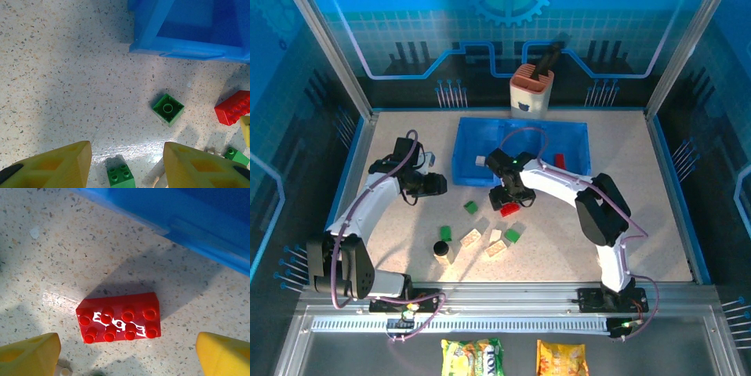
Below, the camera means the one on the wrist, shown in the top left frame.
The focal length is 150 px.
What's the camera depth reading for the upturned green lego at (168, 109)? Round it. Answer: It's about 8 inches away.
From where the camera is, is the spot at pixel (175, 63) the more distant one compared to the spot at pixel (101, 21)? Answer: yes
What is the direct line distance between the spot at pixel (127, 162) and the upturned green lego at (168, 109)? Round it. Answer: About 4 inches apart.
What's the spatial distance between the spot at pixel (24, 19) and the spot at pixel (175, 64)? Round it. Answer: About 8 inches.
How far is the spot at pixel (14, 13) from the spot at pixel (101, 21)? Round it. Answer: Estimated: 4 inches.
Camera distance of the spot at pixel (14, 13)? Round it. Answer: 7 inches or so.
